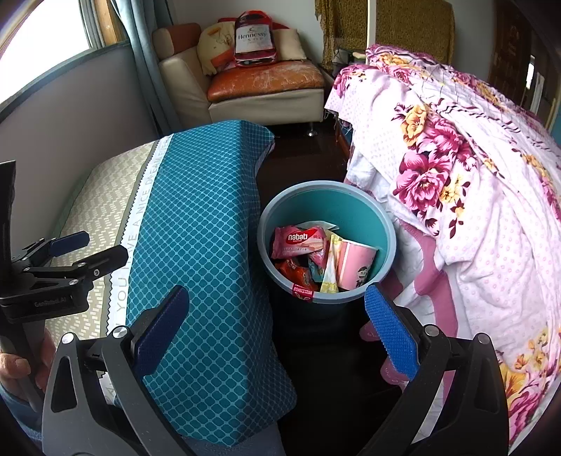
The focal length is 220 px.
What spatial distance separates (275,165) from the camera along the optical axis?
1187 millimetres

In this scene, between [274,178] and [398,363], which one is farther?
[274,178]

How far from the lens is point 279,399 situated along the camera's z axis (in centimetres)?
21.6

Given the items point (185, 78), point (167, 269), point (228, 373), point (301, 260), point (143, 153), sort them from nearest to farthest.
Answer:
point (228, 373) < point (167, 269) < point (301, 260) < point (143, 153) < point (185, 78)

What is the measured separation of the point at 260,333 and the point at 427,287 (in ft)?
0.873

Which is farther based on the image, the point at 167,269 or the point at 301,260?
the point at 301,260

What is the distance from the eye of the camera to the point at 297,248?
0.361 m

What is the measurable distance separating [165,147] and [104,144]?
19.21 inches

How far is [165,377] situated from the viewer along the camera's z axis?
0.588 ft

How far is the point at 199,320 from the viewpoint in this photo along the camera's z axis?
0.221 meters

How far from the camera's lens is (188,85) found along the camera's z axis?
0.917 meters

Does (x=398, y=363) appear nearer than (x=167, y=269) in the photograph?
Yes

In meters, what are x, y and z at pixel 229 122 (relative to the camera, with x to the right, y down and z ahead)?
(-0.120, -0.265, 0.495)

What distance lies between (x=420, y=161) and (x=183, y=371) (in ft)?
1.488

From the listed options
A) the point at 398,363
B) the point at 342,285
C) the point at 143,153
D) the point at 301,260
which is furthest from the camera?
the point at 143,153

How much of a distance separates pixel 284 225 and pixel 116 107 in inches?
38.33

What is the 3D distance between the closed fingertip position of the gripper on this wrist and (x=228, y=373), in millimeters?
139

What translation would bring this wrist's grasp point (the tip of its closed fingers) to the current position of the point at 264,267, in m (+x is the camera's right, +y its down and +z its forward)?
(-0.018, 0.024, 0.180)

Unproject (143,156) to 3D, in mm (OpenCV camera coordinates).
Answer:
(-343, -180, 462)

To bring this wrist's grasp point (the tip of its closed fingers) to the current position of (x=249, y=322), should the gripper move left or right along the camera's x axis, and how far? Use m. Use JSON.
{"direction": "left", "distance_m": 0.032}

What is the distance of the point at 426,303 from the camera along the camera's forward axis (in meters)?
0.290

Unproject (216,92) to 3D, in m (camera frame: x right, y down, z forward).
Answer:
(-0.331, -0.741, 1.000)

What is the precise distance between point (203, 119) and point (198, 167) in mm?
917

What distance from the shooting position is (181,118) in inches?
41.77

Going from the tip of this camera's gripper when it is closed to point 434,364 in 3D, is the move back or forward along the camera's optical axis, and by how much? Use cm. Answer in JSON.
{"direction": "back", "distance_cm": 8.4}

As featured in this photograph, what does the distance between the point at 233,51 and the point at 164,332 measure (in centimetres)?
157.9

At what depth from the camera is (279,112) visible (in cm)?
112.7
